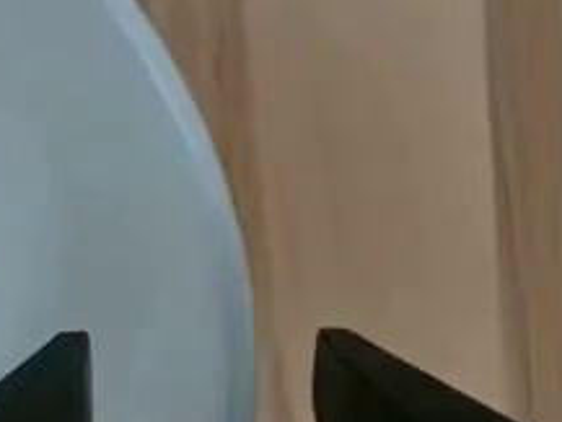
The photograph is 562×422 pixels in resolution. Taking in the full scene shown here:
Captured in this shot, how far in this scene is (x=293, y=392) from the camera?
0.176 meters

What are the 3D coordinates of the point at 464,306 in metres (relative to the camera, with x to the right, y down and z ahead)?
(0.035, 0.019, 0.174)

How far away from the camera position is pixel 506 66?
16.7 centimetres

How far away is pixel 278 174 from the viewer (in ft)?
0.553

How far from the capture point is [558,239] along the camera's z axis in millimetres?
173

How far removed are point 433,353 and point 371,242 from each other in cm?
2.6

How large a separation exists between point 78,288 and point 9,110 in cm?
3.3

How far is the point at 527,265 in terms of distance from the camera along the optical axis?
0.568 feet

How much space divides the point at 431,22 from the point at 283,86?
30mm

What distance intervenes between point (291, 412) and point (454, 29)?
0.270 feet

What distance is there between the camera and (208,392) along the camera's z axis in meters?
0.112

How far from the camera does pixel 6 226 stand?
5.83 inches

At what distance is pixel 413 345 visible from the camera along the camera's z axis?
17.5 cm

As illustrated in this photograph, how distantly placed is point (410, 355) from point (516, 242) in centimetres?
3.0

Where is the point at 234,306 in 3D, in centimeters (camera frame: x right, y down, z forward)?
(-0.6, 1.2, 10.8)

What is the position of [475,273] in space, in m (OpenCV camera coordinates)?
(0.037, 0.012, 0.173)

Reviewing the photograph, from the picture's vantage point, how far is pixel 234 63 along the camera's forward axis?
0.165m
